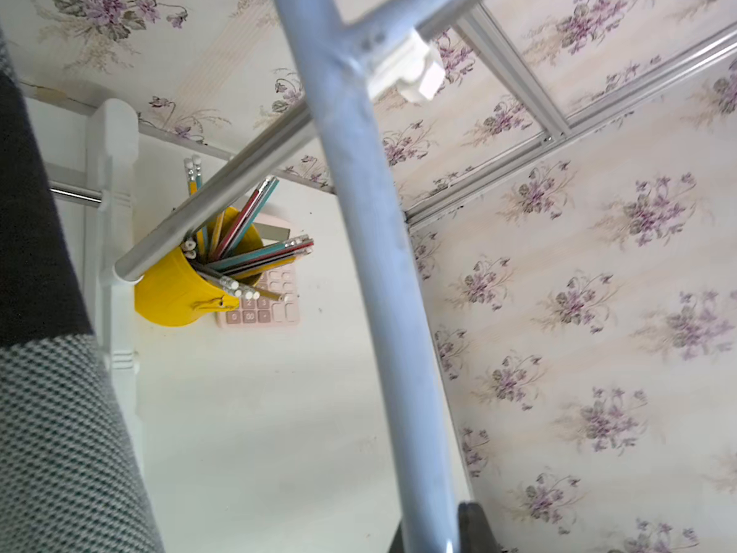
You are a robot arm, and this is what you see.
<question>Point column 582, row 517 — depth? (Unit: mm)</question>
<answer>Point column 582, row 517 sits about 751 millimetres away.</answer>
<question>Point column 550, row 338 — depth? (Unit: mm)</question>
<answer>Point column 550, row 338 sits about 818 millimetres away.</answer>
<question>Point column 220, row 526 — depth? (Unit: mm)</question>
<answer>Point column 220, row 526 sits about 469 millimetres away.</answer>
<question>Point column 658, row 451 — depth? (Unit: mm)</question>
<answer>Point column 658, row 451 sits about 673 millimetres away.</answer>
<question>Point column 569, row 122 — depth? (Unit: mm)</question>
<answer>Point column 569, row 122 sits about 783 millimetres away.</answer>
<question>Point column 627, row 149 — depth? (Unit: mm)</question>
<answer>Point column 627, row 149 sits about 733 millimetres away.</answer>
